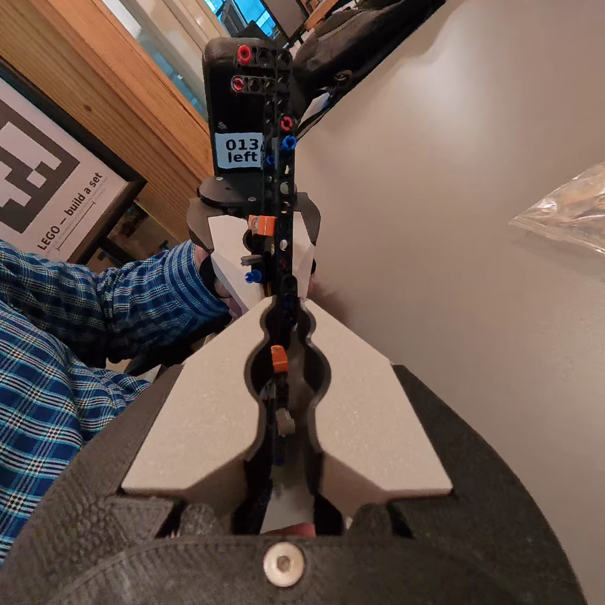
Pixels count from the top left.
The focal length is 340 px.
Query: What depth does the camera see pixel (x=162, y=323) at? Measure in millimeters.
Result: 389 millimeters.
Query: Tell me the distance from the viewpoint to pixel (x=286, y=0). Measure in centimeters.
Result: 234.4 centimeters.
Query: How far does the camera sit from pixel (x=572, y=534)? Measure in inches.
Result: 4.2 inches.
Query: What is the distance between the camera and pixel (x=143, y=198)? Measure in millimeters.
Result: 706 millimeters.
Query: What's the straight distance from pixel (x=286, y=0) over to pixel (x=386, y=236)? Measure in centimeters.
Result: 276.9 centimeters.
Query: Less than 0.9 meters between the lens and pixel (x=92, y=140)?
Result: Yes.
